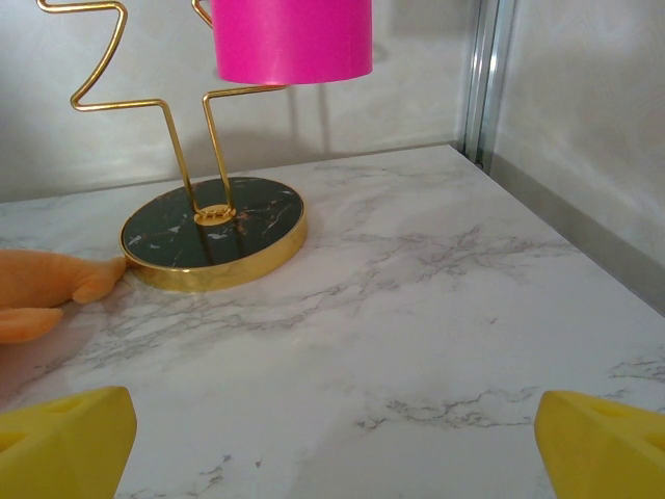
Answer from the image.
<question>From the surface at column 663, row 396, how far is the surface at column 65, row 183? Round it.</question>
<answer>about 0.55 m</answer>
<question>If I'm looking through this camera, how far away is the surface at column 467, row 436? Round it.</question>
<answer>about 0.20 m</answer>
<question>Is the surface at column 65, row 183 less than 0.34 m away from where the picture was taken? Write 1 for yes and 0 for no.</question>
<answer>0</answer>
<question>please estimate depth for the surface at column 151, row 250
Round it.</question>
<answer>about 0.31 m</answer>
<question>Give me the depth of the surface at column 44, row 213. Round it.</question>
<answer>about 0.41 m</answer>
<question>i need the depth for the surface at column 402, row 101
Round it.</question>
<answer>about 0.48 m</answer>
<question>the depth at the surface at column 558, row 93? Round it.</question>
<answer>about 0.38 m</answer>
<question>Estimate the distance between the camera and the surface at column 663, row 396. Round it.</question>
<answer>about 0.21 m</answer>
